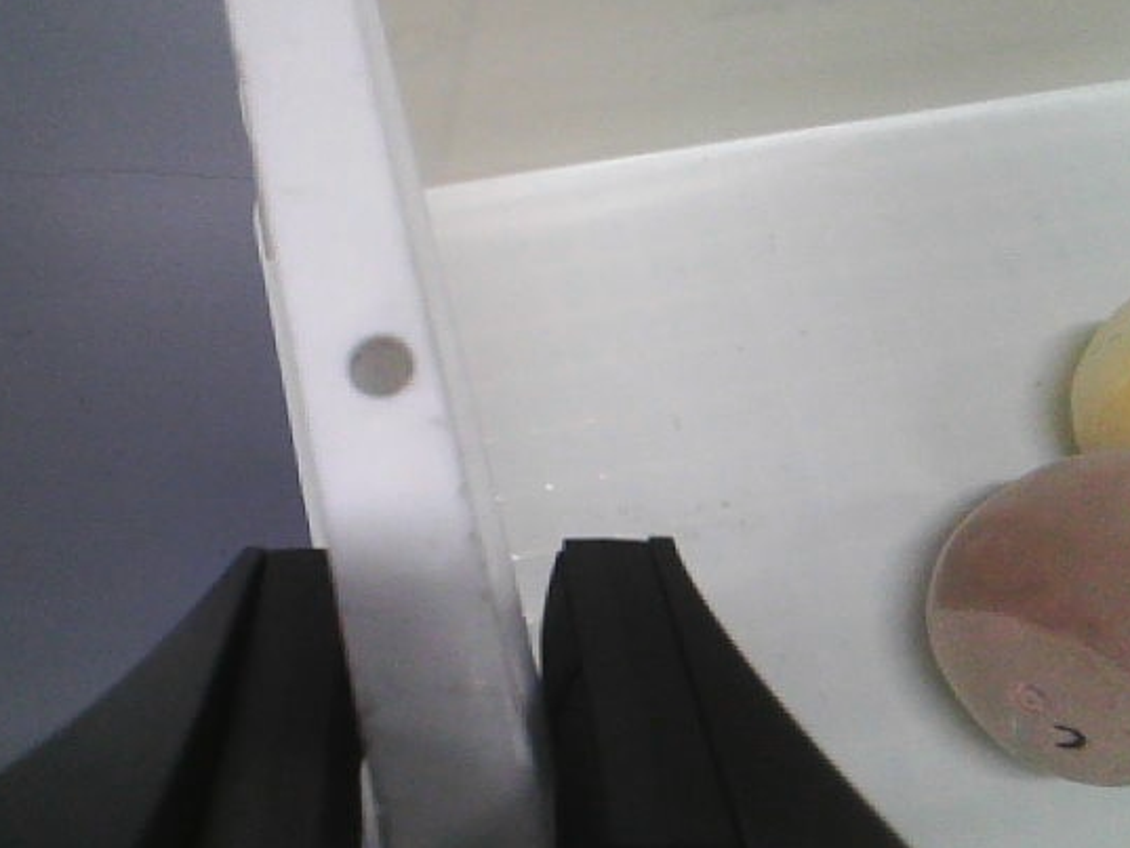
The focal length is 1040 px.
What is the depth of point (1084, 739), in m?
0.252
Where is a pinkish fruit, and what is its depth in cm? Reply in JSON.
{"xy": [1051, 630], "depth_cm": 25.4}
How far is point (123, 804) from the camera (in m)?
0.067
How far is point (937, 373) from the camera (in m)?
0.348
